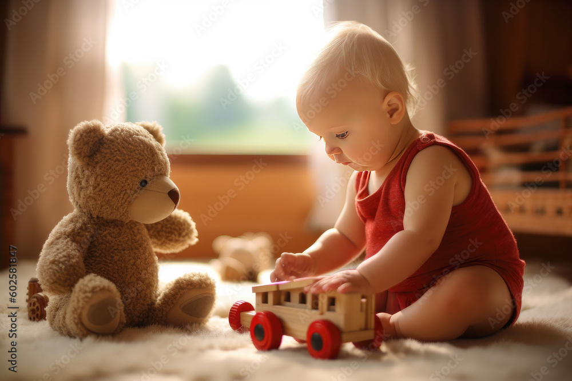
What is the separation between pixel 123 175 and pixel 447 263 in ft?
1.89

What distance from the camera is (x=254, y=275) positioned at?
1.46 meters

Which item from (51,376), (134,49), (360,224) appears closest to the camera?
(51,376)

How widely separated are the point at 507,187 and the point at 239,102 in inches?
52.0

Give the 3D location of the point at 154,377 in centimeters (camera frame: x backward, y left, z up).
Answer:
(-55, 16, -23)

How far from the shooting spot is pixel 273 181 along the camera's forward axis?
2.15m

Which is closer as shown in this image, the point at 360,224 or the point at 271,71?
the point at 360,224

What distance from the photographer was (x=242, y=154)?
2.13m

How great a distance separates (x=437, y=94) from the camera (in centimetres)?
211

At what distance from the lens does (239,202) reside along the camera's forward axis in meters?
2.13

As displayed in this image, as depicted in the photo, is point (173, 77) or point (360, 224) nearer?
point (360, 224)

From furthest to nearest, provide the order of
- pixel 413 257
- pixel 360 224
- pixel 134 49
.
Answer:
pixel 134 49
pixel 360 224
pixel 413 257

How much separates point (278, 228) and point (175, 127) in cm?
74

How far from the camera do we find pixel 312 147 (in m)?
2.06

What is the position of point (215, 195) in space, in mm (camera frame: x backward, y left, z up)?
(-2111, 334, -25)

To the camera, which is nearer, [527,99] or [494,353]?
[494,353]

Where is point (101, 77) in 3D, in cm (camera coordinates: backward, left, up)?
(-187, 78, 48)

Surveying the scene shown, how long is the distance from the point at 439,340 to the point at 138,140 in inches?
23.9

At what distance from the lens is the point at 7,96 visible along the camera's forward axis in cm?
182

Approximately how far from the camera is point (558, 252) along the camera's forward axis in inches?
82.0

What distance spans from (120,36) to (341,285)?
6.09ft

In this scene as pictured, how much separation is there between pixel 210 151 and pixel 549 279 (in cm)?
150

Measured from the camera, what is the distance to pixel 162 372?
1.87 ft
